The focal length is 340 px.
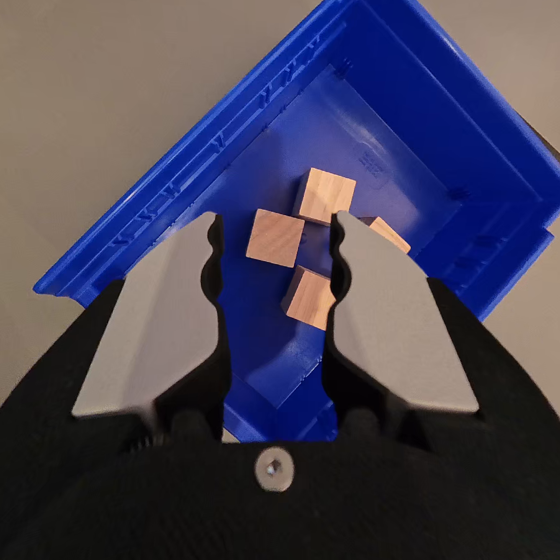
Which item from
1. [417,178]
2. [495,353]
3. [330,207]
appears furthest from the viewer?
[417,178]

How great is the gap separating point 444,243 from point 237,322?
0.647 feet

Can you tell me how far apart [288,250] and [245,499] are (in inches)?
8.58

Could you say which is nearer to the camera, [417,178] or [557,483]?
[557,483]

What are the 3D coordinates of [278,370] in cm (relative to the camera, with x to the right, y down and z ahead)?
(-0.2, 7.8, 32.0)

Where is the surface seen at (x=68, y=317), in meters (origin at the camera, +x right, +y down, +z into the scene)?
(-0.179, 0.029, 0.292)

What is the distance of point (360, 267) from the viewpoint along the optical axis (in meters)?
0.099

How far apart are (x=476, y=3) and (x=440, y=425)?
39.7 cm

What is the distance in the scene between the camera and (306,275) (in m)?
0.268

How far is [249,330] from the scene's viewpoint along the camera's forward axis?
12.23 inches

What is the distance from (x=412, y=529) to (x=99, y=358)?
0.063m

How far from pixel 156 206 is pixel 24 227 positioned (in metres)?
0.136

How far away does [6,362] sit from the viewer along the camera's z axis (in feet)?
0.957

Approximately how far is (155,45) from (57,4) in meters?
0.081

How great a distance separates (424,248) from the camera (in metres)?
0.317

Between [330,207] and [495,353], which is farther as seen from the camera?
[330,207]

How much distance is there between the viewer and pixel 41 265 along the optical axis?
28.1 centimetres

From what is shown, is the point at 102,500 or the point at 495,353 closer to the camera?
the point at 102,500

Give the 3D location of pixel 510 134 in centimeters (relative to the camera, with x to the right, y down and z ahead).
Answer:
(15.6, -10.0, 21.6)

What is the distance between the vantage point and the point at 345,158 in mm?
295

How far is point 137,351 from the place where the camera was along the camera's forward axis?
2.99 inches

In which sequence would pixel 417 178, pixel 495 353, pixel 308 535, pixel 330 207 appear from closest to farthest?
pixel 308 535
pixel 495 353
pixel 330 207
pixel 417 178

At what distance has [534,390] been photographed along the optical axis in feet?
0.226
